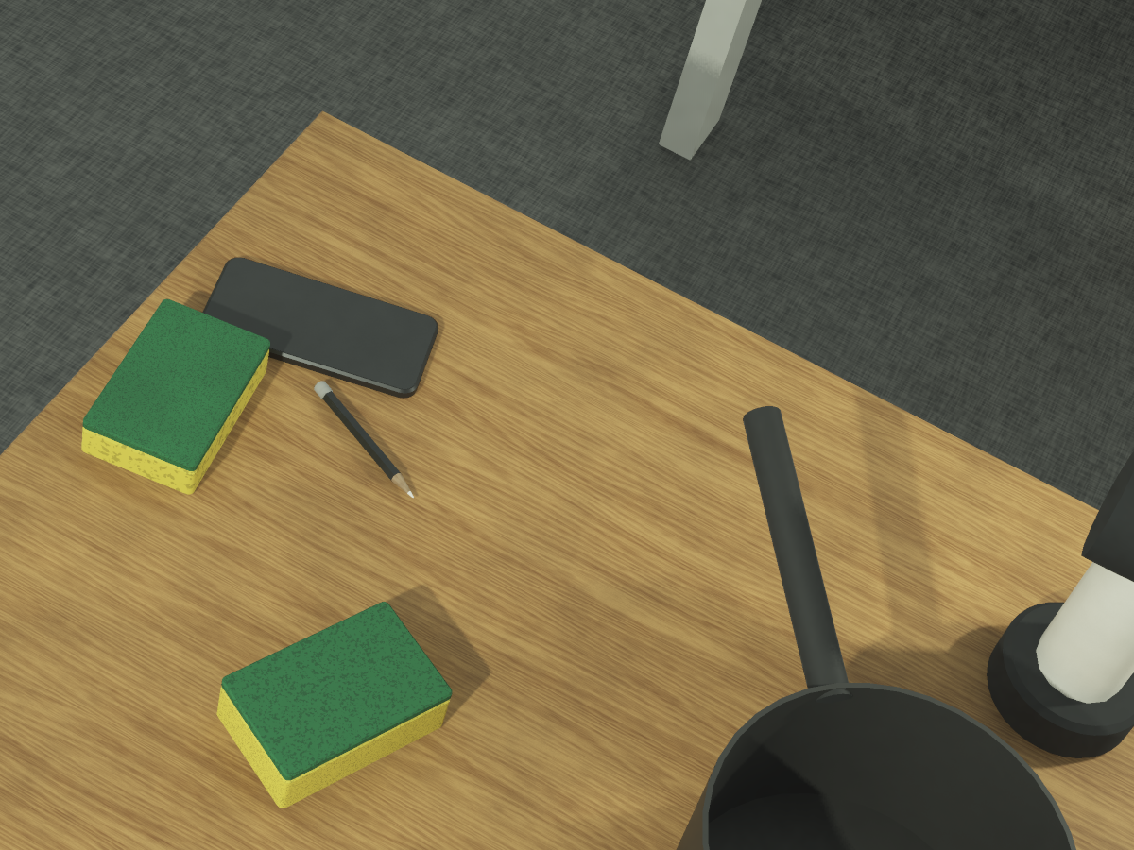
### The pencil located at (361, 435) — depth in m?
1.30

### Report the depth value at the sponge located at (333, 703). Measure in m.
1.15

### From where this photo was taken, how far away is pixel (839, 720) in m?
1.15

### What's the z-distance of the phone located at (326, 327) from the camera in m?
1.35

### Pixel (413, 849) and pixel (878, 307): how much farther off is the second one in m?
1.50

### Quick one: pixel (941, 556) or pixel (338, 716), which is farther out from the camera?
pixel (941, 556)

